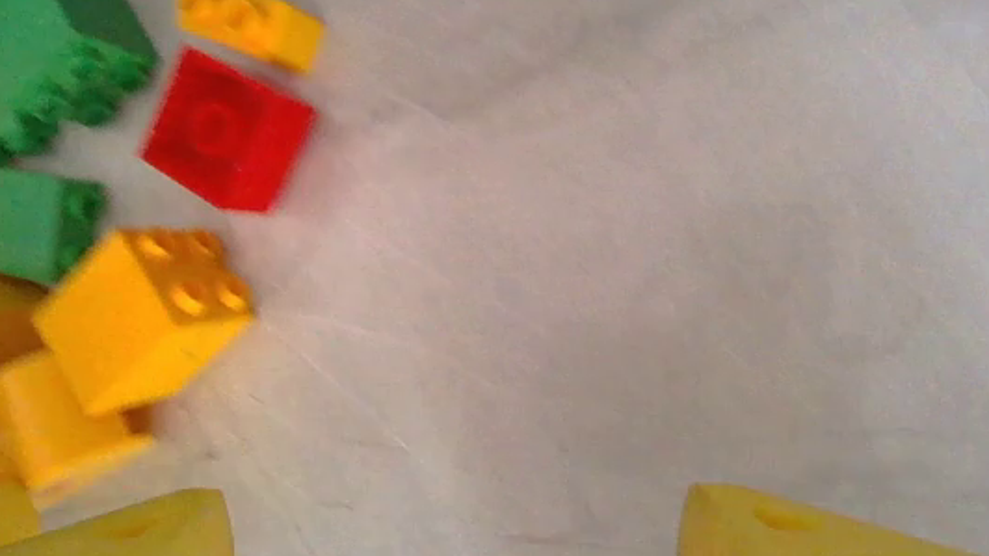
> If the red block seen at (229, 134) were nudged slightly leftward in the image, would it get farther sideways from the green block seen at (34, 220)?
no
> Which sits closer to the frame's right border: the green block seen at (34, 220) or the red block seen at (229, 134)?
the red block
> Suppose the yellow lego seen at (149, 307) gets bumped leftward in the photo. Does that move it toward the centre?
no
> A scan reads the image's pixels row by row starting from the bottom. Which does it reach first, the green block seen at (34, 220) or the red block seen at (229, 134)?
the green block
